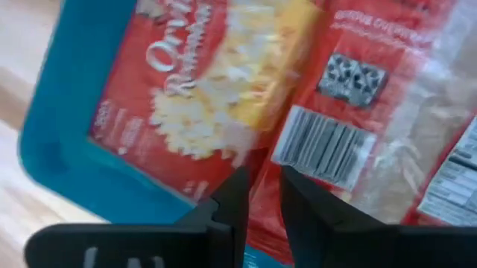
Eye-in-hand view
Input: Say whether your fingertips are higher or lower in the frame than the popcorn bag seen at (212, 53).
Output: lower
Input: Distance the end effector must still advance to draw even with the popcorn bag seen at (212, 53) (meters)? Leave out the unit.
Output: 0.028
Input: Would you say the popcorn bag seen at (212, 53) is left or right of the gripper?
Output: left
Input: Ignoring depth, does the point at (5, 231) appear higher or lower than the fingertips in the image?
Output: lower
